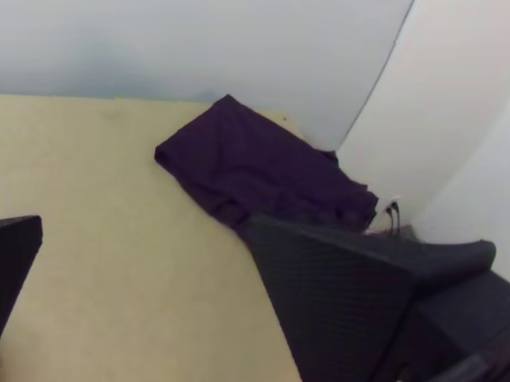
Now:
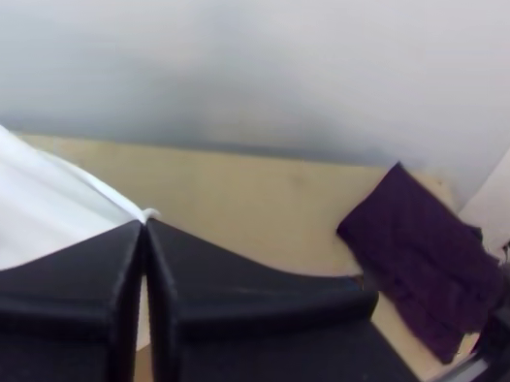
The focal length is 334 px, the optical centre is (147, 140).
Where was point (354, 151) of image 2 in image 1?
[186, 99]
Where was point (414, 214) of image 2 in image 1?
[245, 139]
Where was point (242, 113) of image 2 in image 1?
[61, 60]
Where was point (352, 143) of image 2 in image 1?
[182, 89]
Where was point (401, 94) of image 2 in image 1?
[230, 35]
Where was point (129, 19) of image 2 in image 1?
out of view
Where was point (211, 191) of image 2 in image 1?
[24, 128]
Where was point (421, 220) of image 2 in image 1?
[254, 144]
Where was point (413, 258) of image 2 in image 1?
[247, 178]
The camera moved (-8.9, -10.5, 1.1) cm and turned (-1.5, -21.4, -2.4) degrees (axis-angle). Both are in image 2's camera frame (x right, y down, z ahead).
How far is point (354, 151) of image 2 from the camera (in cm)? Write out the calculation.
Match in image 1: (186, 99)
Lens distortion: too large to triangulate
Estimated depth ≈ 53.0 cm
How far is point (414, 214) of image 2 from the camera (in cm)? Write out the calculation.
Match in image 1: (245, 139)
Lens distortion: too large to triangulate
Estimated depth ≈ 33.8 cm
